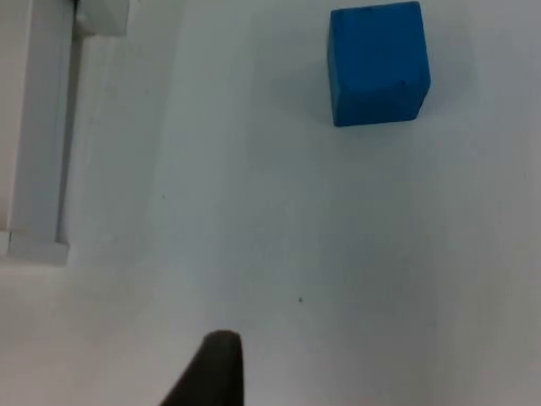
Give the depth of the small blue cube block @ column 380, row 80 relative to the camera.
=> 34.6 centimetres.
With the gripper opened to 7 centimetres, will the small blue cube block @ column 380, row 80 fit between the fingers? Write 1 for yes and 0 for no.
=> 1
